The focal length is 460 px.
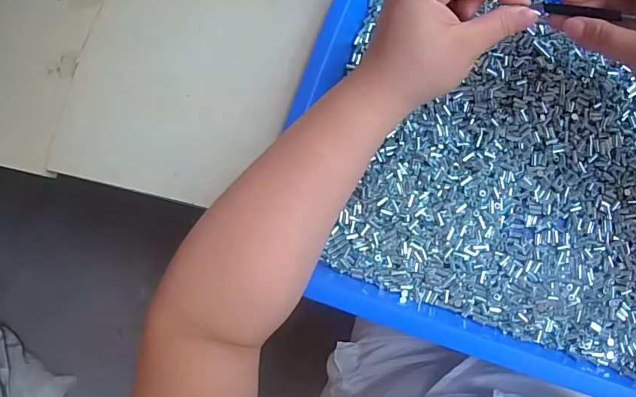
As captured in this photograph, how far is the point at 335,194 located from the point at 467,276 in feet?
0.371

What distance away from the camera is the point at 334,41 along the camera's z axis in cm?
35.1

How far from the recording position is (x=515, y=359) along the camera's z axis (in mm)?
286

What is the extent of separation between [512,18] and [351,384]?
0.407 metres

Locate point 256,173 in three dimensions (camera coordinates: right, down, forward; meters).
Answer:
(-0.039, -0.017, 0.294)

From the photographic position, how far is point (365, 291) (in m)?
0.336

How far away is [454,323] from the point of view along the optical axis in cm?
30.8

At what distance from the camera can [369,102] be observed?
0.883 feet

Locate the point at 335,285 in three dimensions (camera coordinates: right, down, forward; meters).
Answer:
(0.013, 0.065, 0.343)

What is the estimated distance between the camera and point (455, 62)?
0.828 ft

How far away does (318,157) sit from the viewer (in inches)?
11.00

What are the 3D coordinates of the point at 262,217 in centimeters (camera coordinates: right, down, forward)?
(-3.4, 1.1, 28.3)

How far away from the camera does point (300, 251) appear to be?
0.966 feet

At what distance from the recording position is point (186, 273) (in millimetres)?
283
